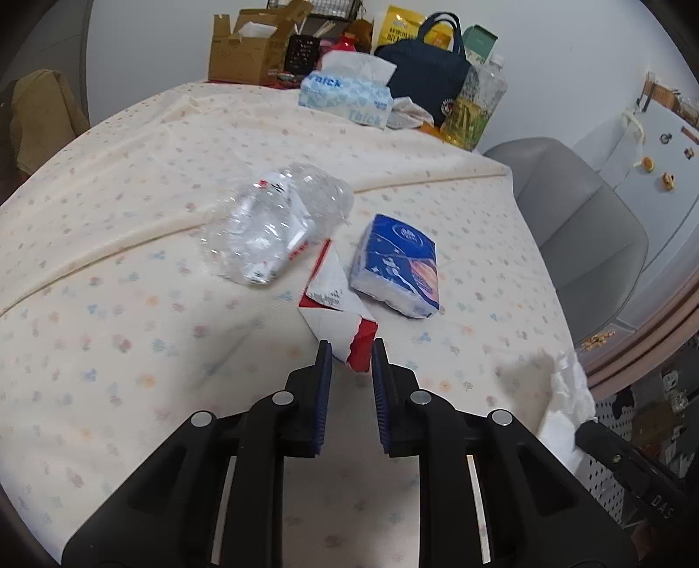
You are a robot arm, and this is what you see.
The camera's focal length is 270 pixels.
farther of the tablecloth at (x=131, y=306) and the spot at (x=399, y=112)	The spot at (x=399, y=112)
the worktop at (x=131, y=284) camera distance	12 centimeters
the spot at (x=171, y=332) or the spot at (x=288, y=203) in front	The spot at (x=171, y=332)
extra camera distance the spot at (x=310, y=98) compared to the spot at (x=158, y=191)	15 centimeters
